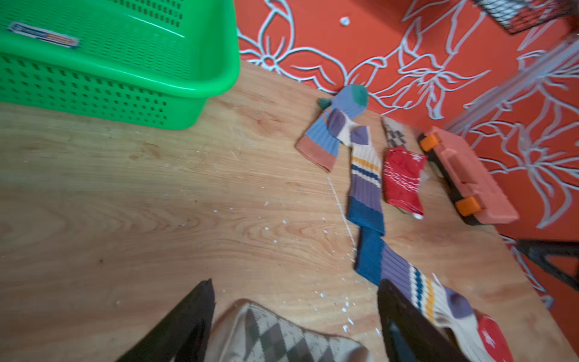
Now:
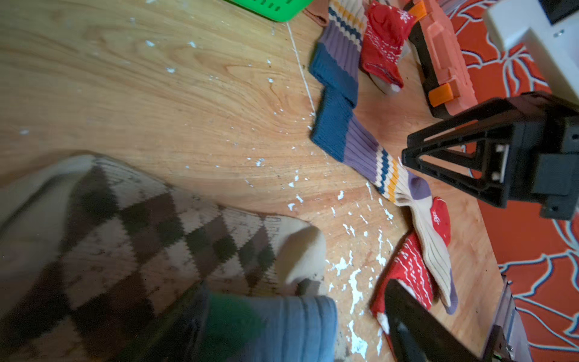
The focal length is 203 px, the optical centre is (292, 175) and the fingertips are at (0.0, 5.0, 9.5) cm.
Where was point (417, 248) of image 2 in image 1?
out of view
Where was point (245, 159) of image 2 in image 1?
[314, 292]
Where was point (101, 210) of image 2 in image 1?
[254, 336]
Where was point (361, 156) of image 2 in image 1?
[395, 279]
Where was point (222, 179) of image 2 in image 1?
[302, 308]
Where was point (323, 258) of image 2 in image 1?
out of view
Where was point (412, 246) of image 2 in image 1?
out of view
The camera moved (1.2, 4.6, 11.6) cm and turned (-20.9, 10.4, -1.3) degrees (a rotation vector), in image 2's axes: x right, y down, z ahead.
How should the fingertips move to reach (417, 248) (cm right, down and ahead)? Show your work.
Match in image 1: out of view, so can't triangulate
Depth ≈ 25.4 cm
Right of the camera ≈ 15.6 cm
Down from the camera ≈ 8.6 cm
Offset = (right, down, depth) - fingertips = (15.6, 8.6, 25.4) - (0.0, 5.0, 9.5) = (15.6, 3.6, 15.9) cm
Between the fingers? no
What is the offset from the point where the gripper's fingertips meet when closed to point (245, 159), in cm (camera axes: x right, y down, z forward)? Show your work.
Match in image 1: (314, 292)
Lens distortion: small, but non-square pixels can throw off triangulation
Depth ≈ 14.7 cm
Right of the camera = (x - centre x) × depth / focal length = (245 - 292) × 14.7 / 203 = -3.4 cm
Down from the camera = (y - centre y) × depth / focal length = (159 - 175) × 14.7 / 203 = -1.2 cm
Offset = (right, down, depth) - fingertips = (-3.4, -1.2, 14.7) - (0.0, 5.0, 9.5) = (-3.4, -6.2, 5.2) cm
Between the fingers? no
